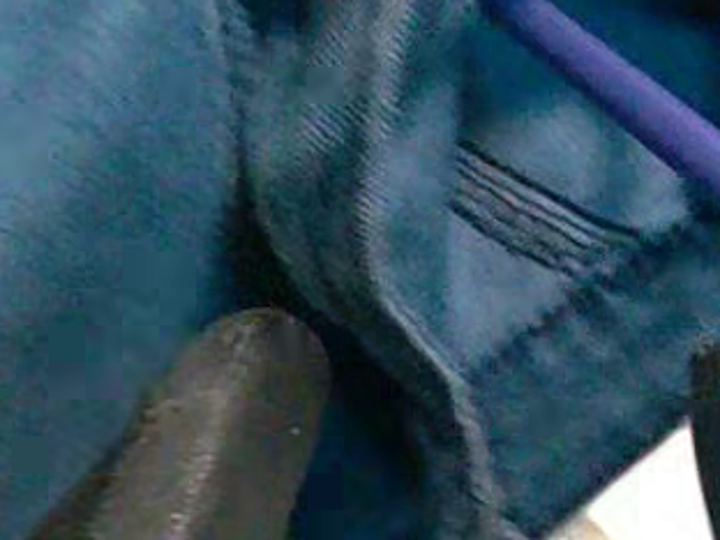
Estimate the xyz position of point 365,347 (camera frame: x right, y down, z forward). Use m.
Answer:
(0.001, 0.009, 0.111)

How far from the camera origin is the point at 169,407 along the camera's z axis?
7.8cm

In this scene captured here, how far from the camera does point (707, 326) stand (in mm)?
136

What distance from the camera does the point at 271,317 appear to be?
9.7 centimetres

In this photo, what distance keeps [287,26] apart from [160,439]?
6.2 cm

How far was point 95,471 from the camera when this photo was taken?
7.4cm

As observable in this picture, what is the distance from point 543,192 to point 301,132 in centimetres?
4.5

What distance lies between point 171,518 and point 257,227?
0.191ft

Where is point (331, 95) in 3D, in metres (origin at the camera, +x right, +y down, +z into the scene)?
(-0.003, -0.020, 0.107)

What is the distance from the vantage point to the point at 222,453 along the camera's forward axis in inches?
2.82

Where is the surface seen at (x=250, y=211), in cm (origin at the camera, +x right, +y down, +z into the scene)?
(-1.4, -0.7, 11.9)

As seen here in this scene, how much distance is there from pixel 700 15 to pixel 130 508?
4.87 inches

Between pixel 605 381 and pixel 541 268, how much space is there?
0.063ft

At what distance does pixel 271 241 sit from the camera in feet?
0.386

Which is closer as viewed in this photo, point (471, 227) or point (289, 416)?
point (289, 416)

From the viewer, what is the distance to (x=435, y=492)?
0.385 feet

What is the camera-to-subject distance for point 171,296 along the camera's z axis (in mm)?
117

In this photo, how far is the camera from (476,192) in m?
0.135

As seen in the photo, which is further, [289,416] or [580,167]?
[580,167]
